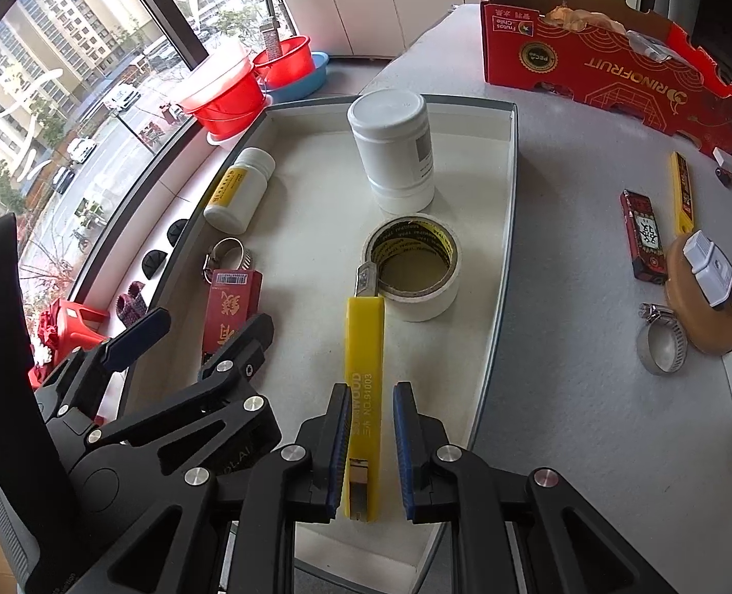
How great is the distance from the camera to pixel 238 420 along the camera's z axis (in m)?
0.09

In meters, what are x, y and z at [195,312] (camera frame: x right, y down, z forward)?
(-0.122, 0.010, 0.203)

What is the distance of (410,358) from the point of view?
157 millimetres

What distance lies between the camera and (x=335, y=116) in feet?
0.73

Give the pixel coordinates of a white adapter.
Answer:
(706, 289)

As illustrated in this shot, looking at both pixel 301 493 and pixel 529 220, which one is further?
pixel 529 220

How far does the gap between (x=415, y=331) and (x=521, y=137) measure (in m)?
0.17

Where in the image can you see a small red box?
[642, 236]

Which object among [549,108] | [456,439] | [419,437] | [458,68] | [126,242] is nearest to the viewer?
[419,437]

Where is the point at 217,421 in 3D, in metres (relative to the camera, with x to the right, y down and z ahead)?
(-0.050, 0.041, 0.092)

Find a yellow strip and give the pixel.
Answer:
(681,192)

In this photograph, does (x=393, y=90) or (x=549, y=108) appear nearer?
(x=393, y=90)

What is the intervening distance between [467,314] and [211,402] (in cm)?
12.7

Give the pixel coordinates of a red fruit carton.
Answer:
(611, 59)

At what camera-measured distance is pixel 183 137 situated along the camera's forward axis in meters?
1.10

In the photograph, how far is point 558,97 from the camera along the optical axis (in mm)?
209

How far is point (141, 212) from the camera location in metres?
1.09

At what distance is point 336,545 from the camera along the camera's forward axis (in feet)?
0.42

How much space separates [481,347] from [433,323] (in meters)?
0.03

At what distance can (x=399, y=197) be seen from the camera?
0.565 ft

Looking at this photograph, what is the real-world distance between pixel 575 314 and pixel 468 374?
0.07m

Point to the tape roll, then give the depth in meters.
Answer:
[414, 264], 0.173 meters

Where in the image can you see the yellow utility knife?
[365,371]
